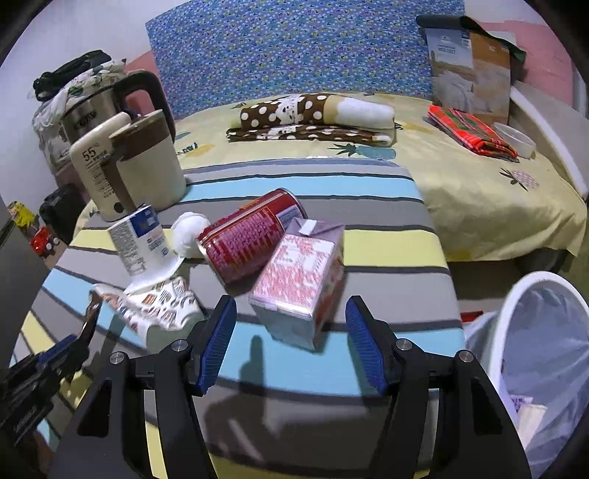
Camera-to-pixel (209, 85) range? [meters]
Answer:
Maybe 1.070 m.
Camera-to-pixel (283, 404) range? [meters]
Answer:
Maybe 0.122 m.
Camera-to-pixel (280, 178) range? [meters]
Answer:
Maybe 0.312 m.
Camera-to-pixel (113, 335) range? [meters]
Answer:
Maybe 0.156 m.
Camera-to-pixel (441, 338) range? [meters]
Answer:
Maybe 0.130 m.
Camera-to-pixel (255, 381) range? [meters]
Answer:
Maybe 0.134 m.
is pixel (250, 369) further away than 0.07 m from cam
Answer yes or no.
Answer:
yes
Judging from the image, how far is pixel (209, 85) from pixel (113, 335)? [meters]
Answer:
Roughly 1.427 m in a straight line.
